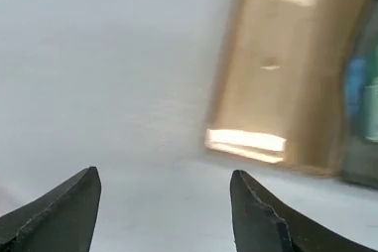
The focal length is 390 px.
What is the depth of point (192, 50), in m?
0.299
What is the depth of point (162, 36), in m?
0.300
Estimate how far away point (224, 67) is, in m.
0.299
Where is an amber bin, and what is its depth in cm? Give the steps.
Pixel: (290, 41)
Opposite edges: (228, 25), (349, 50)
Apparent size = sqrt((349 - 228)^2 + (50 - 25)^2) = 124 px
True size: about 9.0 cm
Distance from the camera = focal length * true size / apparent size = 390 * 9.0 / 124 = 28.3 cm
